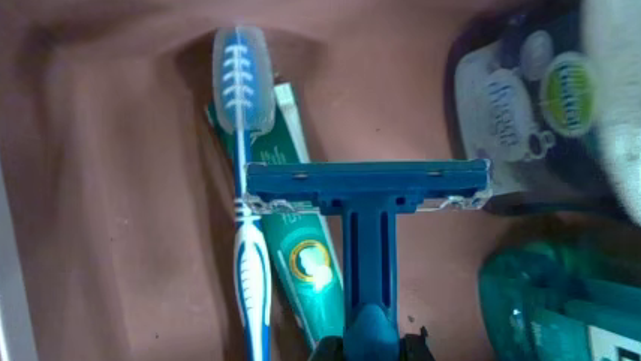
- From the camera's point of view, is the surface at (565,2) or the surface at (217,343) farther away?
- Farther: the surface at (217,343)
- From where the camera is, is the surface at (92,2) the more distant one compared to the surface at (291,30)? Reply YES or NO.
- NO
- Give me the range from the camera to the surface at (291,72).
- That's 20.1 cm.
- Depth of the surface at (189,192) from the viewer?
- I'd estimate 19.4 cm.
- For this image, determine the depth of the surface at (291,27).
- Depth: 17.7 cm.
